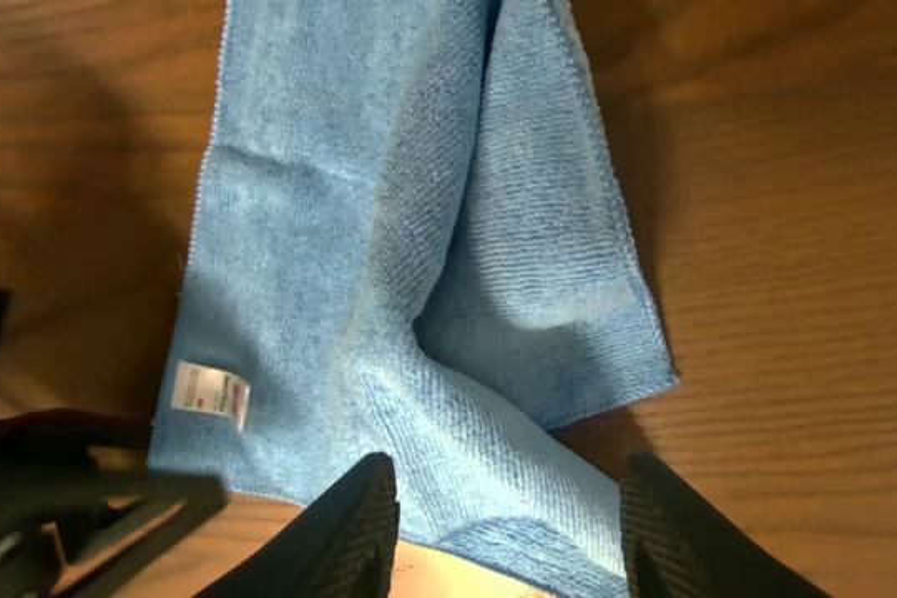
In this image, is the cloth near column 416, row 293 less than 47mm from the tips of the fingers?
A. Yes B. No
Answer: B
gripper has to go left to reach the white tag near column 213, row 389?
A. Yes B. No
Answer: A
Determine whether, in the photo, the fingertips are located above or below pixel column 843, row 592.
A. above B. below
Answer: A
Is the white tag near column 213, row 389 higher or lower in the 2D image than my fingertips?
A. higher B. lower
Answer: A
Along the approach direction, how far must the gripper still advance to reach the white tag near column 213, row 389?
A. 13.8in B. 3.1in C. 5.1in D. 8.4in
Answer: C
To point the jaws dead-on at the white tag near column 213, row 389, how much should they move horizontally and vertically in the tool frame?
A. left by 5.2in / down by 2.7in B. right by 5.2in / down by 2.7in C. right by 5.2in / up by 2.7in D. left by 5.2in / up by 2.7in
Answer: A
